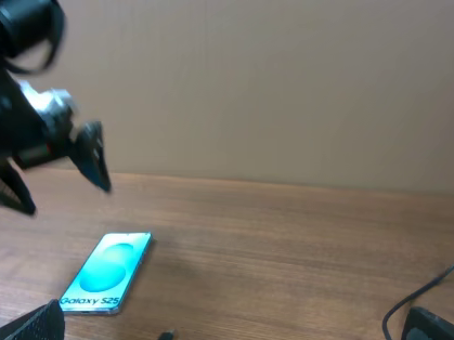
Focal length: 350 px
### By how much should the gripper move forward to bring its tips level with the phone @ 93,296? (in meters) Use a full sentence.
In the pointing direction, the distance still to close between the jaws and the phone @ 93,296 is 0.217 m.

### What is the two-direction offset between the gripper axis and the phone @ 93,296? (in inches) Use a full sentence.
The sideways and vertical offset from the gripper's axis to the phone @ 93,296 is 5.9 in left and 7.1 in down.

